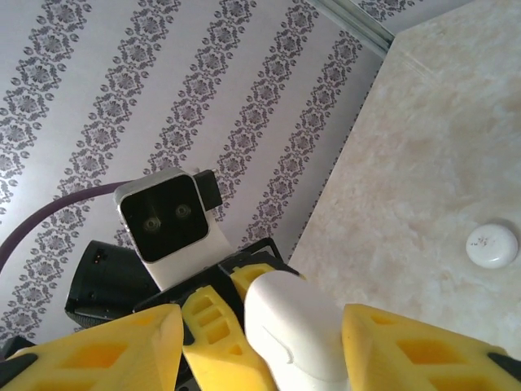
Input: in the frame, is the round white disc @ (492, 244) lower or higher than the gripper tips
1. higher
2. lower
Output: 1.
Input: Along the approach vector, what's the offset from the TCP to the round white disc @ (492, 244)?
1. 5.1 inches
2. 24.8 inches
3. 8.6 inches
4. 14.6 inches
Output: 3.
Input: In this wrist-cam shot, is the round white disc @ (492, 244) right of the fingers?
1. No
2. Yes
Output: 2.
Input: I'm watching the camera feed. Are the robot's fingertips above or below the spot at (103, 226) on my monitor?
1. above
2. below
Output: 2.
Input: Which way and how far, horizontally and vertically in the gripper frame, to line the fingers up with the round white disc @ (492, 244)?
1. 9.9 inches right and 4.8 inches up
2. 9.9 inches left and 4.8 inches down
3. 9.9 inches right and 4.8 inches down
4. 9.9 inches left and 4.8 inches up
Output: 3.
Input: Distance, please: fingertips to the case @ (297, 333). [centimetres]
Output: 1.2 centimetres
